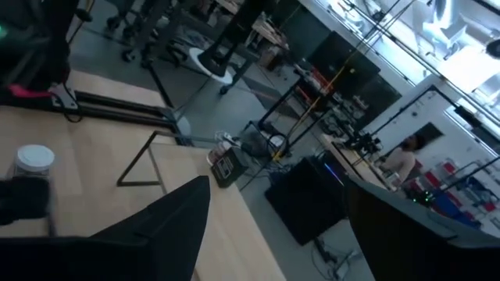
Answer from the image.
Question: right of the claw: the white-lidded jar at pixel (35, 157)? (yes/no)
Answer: no

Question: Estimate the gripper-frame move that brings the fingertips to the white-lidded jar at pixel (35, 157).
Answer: left by 341 mm, down by 101 mm, forward by 254 mm

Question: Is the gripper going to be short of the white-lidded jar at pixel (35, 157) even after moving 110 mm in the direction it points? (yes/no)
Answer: yes

